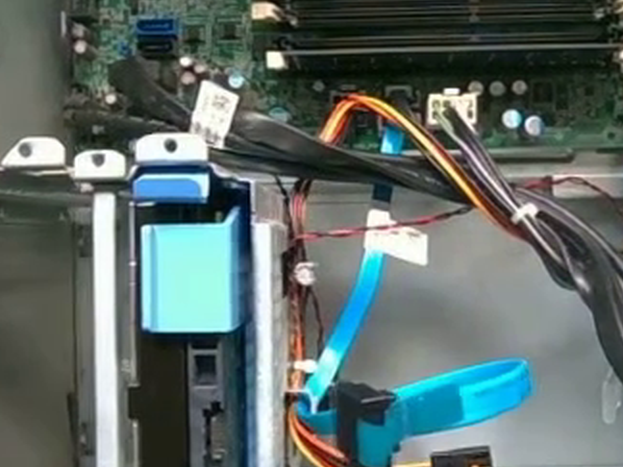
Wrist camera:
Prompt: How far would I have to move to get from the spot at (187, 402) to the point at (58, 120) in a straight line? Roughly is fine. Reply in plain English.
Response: The distance is about 17 centimetres.

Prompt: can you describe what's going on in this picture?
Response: it's a view inside what looks like a computer case, with a green circuit board and long black slots along the top. bundles of black, orange and red cables run across it, and a flat bright blue cable curves down to a black connector. on the left there are upright metal strips and a light blue plastic piece.

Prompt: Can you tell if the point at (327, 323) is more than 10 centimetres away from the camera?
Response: yep

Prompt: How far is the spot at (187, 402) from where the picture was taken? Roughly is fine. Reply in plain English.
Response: Roughly 19 centimetres.

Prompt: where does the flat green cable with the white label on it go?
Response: the flat cable by the white label is actually bright blue, and it runs down and loops around near a black connector at the bottom.

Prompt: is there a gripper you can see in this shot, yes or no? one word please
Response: no

